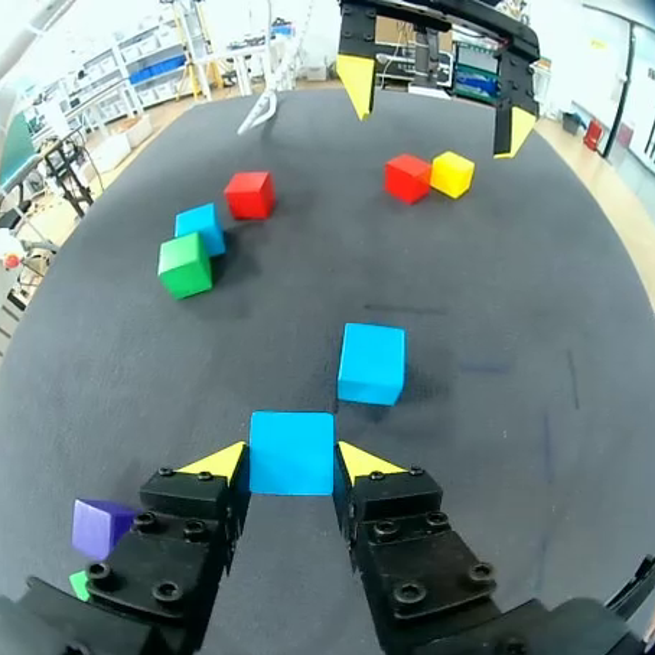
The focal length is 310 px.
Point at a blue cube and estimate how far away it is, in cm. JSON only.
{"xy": [371, 374], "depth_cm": 13.2}
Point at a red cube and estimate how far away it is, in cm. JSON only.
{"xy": [250, 191], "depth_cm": 21.3}
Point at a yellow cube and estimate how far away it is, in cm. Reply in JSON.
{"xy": [452, 172], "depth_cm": 21.6}
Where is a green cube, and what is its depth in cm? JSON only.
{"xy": [185, 273], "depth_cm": 18.7}
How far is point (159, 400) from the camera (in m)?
0.167
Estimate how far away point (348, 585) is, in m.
0.108
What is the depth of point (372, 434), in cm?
14.6
